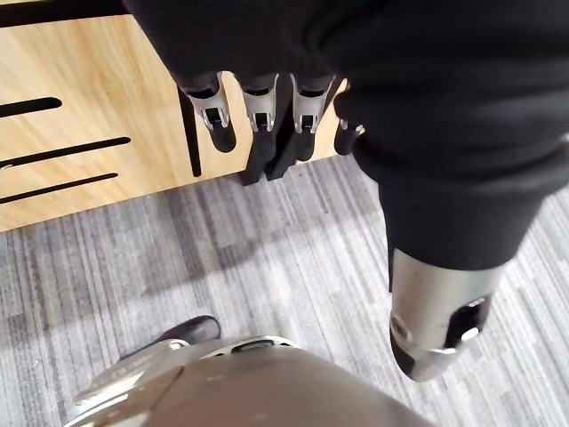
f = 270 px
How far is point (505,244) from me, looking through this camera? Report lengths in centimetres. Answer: 7.1 centimetres
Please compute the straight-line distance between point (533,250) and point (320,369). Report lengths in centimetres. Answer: 103.8 centimetres
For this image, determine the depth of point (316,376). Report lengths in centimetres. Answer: 13.4 centimetres
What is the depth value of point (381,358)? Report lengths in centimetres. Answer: 68.3 centimetres
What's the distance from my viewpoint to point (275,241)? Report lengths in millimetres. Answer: 689 millimetres
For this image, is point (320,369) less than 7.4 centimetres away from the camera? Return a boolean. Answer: false
